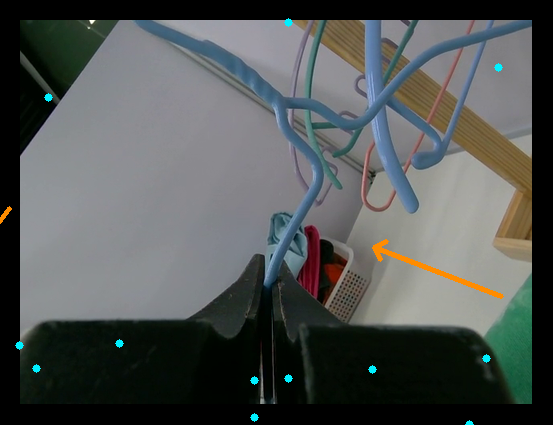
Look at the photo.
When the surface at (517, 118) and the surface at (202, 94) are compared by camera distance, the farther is the surface at (202, 94).
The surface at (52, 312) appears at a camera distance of 0.828 metres.
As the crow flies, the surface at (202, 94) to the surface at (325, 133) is 0.410 metres.
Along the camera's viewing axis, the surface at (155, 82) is 0.914 metres out.
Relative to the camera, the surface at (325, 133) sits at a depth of 1.038 metres.
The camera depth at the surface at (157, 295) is 0.913 metres.
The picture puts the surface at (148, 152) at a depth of 0.907 metres.
